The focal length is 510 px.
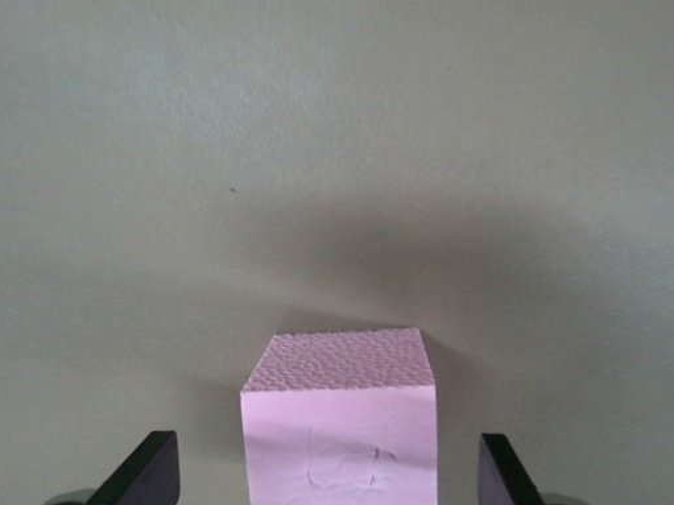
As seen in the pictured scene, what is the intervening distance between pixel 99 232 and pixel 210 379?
7.6 cm

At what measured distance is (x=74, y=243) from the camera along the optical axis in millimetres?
215

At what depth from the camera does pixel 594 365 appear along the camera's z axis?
0.207 meters

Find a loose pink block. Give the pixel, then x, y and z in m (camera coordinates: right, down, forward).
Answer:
(339,455), at (0.001, 0.063, 0.157)

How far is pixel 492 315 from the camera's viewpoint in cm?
20.7

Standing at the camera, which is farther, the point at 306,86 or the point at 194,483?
the point at 194,483

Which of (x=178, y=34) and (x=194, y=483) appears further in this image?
(x=194, y=483)

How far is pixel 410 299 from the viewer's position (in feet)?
0.685

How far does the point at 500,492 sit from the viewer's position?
124 millimetres

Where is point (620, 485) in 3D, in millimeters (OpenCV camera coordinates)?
(123, 102, 212)

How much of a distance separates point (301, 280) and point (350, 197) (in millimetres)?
39

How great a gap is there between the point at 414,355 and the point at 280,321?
0.062 meters

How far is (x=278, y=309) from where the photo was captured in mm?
213

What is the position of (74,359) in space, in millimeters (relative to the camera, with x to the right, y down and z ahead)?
(-112, 46, 221)

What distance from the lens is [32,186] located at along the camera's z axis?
213 mm

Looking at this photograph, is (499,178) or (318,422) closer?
(318,422)

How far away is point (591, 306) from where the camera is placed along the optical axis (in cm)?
20.4
